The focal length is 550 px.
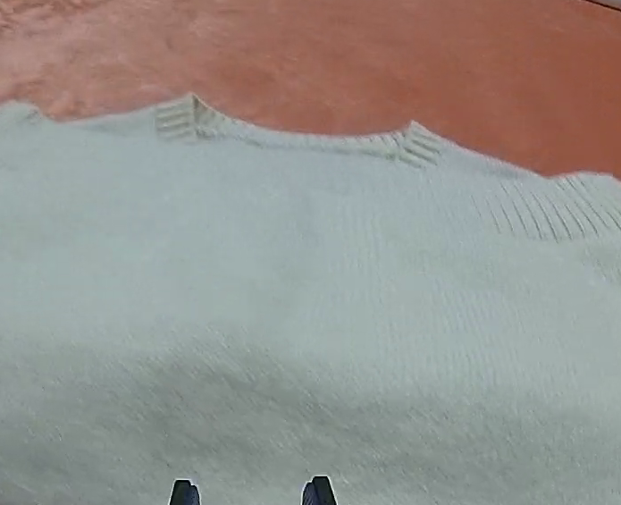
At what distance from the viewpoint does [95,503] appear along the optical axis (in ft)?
0.53

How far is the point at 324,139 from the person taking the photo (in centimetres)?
37.2

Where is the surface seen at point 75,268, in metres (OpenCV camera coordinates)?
(-0.102, 0.004, 0.229)

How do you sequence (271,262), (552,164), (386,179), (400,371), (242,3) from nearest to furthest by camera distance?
1. (400,371)
2. (271,262)
3. (386,179)
4. (552,164)
5. (242,3)

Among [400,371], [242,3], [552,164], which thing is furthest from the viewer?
[242,3]

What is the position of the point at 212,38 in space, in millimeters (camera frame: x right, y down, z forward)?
(-96, -229, 553)

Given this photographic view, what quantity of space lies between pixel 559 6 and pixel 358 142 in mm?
765

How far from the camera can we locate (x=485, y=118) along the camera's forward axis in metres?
0.45

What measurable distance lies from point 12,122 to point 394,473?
1.071ft

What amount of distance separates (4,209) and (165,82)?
235 mm

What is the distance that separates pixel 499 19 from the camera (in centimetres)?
71.8

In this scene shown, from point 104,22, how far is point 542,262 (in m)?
0.56

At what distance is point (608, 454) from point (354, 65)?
16.41 inches

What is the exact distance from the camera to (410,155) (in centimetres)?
36.4

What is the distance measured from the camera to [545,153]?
0.42m

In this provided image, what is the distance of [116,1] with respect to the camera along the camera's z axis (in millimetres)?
681

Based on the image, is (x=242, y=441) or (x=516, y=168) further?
(x=516, y=168)

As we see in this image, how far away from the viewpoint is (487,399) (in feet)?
0.65

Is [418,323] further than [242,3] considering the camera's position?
No

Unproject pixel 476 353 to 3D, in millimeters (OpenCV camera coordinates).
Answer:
(68, 38, 216)

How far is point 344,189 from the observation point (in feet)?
1.06

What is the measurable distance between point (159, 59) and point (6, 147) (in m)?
0.23

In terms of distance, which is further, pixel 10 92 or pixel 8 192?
pixel 10 92
